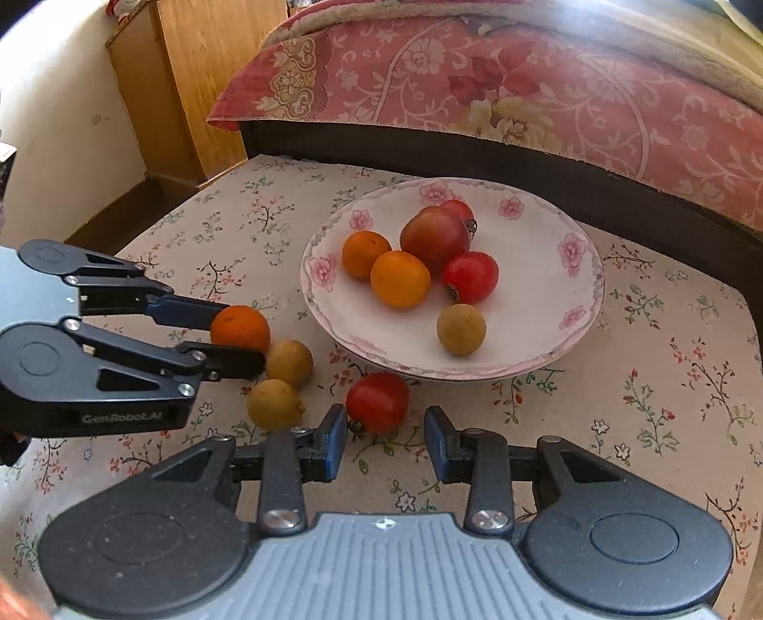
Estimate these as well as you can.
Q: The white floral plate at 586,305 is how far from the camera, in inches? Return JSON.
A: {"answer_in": 6.6}
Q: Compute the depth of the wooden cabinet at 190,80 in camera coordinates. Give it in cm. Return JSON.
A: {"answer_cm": 55.1}
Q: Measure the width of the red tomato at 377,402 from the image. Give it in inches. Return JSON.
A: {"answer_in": 1.0}
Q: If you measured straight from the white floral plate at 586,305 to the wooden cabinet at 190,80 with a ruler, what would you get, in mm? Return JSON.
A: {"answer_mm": 846}
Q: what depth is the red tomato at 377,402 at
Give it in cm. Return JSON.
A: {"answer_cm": 14.0}
